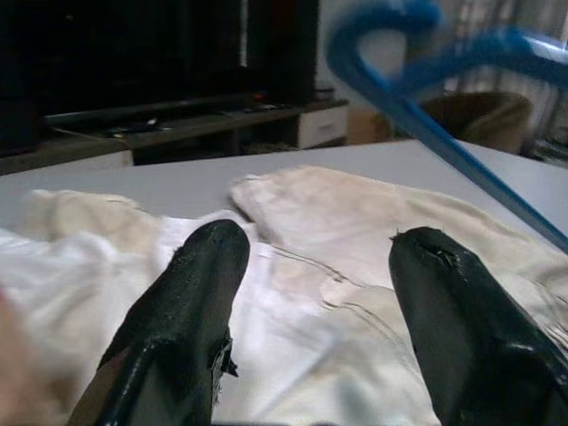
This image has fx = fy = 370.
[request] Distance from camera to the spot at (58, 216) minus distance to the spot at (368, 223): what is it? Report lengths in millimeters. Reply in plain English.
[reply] Just about -106 millimeters.
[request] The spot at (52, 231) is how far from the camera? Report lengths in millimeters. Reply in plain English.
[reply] Depth: 354 millimeters.
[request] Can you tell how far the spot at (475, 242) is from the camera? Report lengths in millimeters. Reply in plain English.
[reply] Its depth is about 437 millimeters.
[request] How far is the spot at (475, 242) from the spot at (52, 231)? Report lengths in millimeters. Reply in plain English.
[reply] Roughly 452 millimeters.
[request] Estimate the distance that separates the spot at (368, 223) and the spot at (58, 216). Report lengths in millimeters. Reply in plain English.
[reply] Straight line: 346 millimeters.
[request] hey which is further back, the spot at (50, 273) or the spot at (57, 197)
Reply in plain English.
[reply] Farther: the spot at (57, 197)
